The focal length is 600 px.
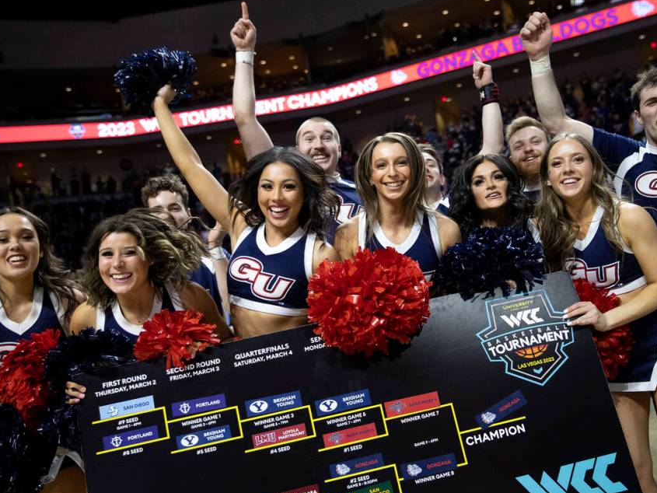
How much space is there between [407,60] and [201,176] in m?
16.9

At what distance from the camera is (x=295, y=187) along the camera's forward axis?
2.50m

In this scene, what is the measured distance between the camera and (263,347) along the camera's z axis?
2.09 meters

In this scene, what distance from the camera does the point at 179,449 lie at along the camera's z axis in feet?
6.68

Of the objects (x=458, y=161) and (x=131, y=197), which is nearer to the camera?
(x=458, y=161)

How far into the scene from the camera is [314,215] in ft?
8.40

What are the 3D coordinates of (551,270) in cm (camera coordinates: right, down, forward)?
(90, 10, 244)

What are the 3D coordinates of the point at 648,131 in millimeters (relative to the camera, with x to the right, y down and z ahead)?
(1507, -545, 2845)

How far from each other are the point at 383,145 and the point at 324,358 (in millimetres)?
943

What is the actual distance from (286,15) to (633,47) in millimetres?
11739

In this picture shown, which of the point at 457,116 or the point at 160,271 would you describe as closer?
the point at 160,271

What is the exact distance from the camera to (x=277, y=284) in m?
2.43

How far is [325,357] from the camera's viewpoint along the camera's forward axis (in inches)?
82.1

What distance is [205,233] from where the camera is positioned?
14.1 metres

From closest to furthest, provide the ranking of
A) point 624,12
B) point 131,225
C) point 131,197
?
point 131,225, point 624,12, point 131,197

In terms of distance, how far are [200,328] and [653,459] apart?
3178 millimetres

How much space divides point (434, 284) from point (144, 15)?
23.4 metres

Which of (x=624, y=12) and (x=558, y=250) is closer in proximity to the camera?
(x=558, y=250)

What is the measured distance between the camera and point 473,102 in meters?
19.8

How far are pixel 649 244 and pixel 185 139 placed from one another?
196 centimetres

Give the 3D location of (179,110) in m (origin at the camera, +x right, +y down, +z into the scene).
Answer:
(-4.81, -4.37, 19.50)

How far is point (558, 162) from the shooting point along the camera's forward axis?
2438 mm

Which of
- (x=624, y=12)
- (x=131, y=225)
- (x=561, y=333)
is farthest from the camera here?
(x=624, y=12)
